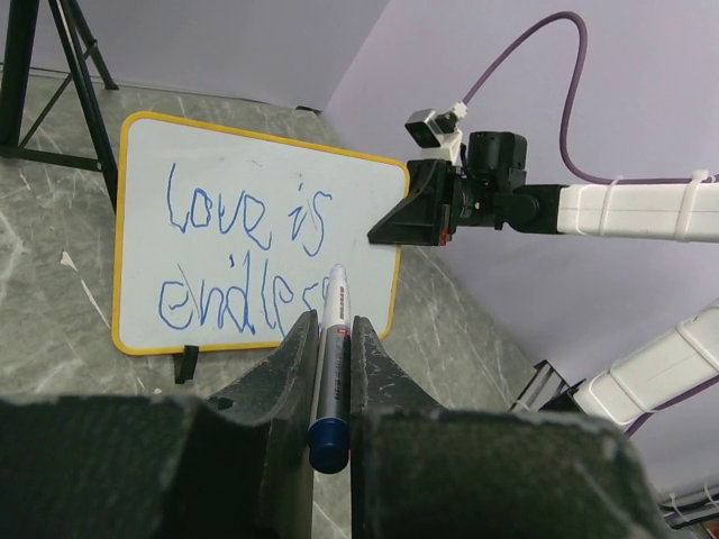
Find which of the spot at pixel (239, 36) and the spot at pixel (274, 249) lies farther from the camera.
the spot at pixel (239, 36)

The spot at pixel (420, 157) and the spot at pixel (590, 199): which is further from the camera?
the spot at pixel (420, 157)

Compute the norm of the vector from the spot at pixel (420, 157) to the spot at pixel (93, 51). Roughly is fine.
420 mm

Depth to the spot at pixel (28, 215), please. Roughly is fine.
437 mm

Distance between the spot at pixel (274, 249) and the spot at pixel (452, 69) please
Roughly is fine.
565 mm

How far into the scene is the spot at pixel (93, 51), counting from the camera? Roughly is fine.
526 mm

The spot at pixel (452, 69) is how far from the camera? Roughly is fine.
811 mm

Tell me how far it is between the spot at pixel (28, 215) and the spot at pixel (239, 36). Roughly is fine.
470 mm

